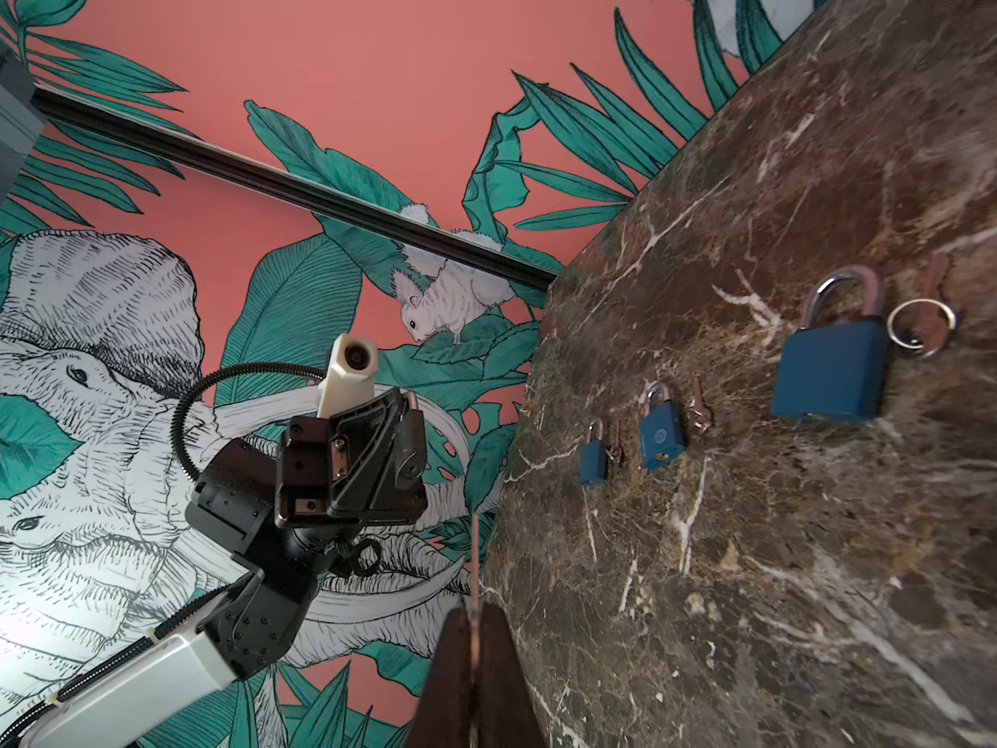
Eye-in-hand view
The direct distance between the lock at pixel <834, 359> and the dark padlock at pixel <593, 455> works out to 22.8 centimeters.
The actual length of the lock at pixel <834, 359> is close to 7.1 centimeters.
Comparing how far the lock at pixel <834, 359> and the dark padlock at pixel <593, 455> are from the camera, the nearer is the lock.
